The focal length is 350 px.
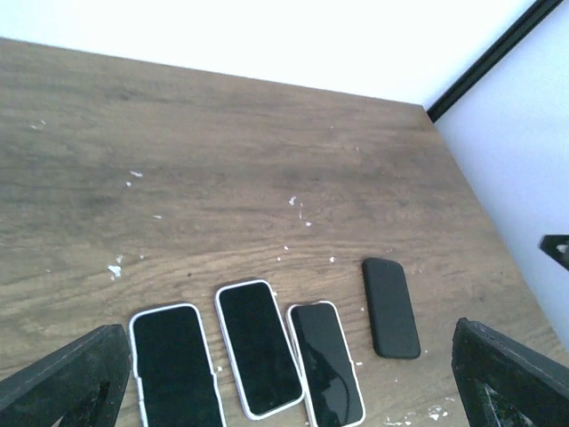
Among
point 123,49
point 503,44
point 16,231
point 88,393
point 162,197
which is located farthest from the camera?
point 503,44

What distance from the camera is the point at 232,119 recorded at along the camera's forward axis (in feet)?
1.975

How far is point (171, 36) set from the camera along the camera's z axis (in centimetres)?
56.5

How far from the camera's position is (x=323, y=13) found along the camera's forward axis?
0.606m

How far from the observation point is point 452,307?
1.943ft

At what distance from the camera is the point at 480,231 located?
0.743 meters

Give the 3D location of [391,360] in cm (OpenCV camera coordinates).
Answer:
(14.6, 20.3, 48.9)

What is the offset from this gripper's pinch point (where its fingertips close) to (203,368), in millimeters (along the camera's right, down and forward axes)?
(-92, 129, 278)

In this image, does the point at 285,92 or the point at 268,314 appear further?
the point at 285,92

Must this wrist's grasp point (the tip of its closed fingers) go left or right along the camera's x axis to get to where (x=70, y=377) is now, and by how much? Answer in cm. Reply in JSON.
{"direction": "left", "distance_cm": 4.5}

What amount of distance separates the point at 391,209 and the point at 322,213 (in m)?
0.160

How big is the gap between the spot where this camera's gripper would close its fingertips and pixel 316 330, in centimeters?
37.7

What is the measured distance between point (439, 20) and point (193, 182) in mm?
591

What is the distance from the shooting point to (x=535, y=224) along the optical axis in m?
0.748

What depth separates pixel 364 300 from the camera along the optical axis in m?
0.523

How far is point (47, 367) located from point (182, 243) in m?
0.392

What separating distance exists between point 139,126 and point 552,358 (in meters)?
0.818

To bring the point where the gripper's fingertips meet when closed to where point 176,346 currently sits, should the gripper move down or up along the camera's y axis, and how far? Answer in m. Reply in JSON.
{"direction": "down", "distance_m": 0.105}

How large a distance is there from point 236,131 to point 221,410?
0.416 metres

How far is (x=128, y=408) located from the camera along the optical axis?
0.337 meters

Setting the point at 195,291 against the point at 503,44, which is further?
the point at 503,44

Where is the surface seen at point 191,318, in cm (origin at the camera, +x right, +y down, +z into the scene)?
(-11.0, 11.6, 39.4)

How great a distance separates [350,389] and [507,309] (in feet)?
1.321

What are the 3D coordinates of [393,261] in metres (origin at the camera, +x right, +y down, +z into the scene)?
(0.173, 0.075, 0.573)

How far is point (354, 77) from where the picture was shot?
0.770 metres

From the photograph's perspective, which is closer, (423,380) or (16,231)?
(16,231)

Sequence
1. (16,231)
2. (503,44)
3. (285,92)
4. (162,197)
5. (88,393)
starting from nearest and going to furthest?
(88,393), (16,231), (162,197), (285,92), (503,44)
